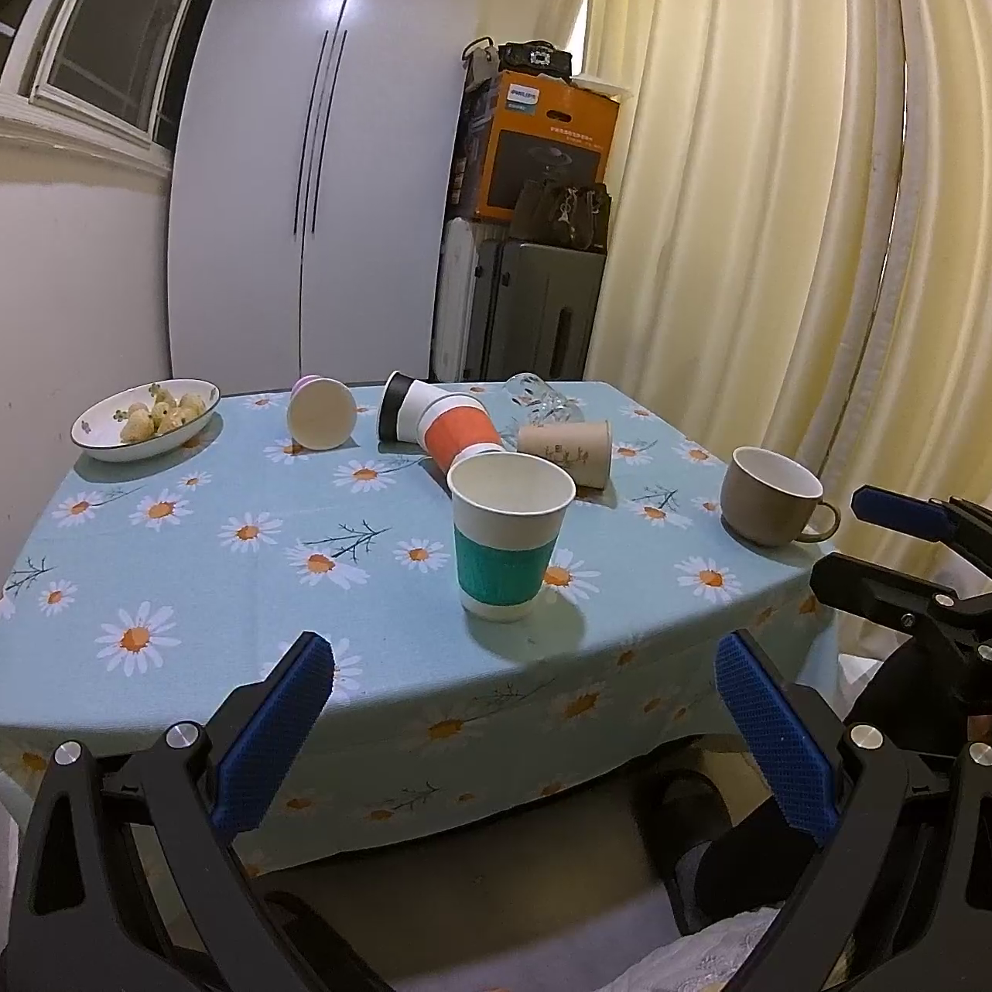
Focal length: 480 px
Would nudging the beige mug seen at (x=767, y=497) rightward in the camera's view give it more room from the brown paper cup seen at (x=579, y=449)?
Options: yes | no

yes

Suppose I flip the picture like a mirror. Where does the brown paper cup seen at (x=579, y=449) land relative to the beige mug: right or left?
Options: left | right

right

A robot must accept the correct claim about distance to the camera. Which does it accept: the teal-sleeved cup seen at (x=497, y=557) is nearer or the brown paper cup seen at (x=579, y=449) is nearer?
Options: the brown paper cup is nearer | the teal-sleeved cup is nearer

the teal-sleeved cup is nearer

